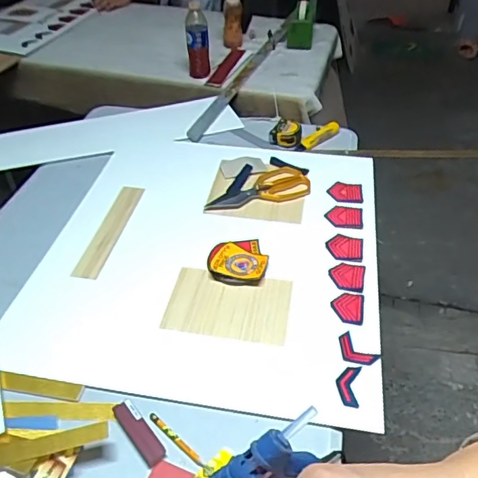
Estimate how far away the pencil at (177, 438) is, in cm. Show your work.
Opposite edges: (149, 414), (207, 469)
Physical span parallel to the image plane: about 10.2 cm
Span in the image = sqrt((207 - 149)^2 + (469 - 414)^2) = 80 px
Focal length: about 500 px
Depth = focal length * physical span / span in the image = 500 * 10.2 / 80 = 63.8 cm
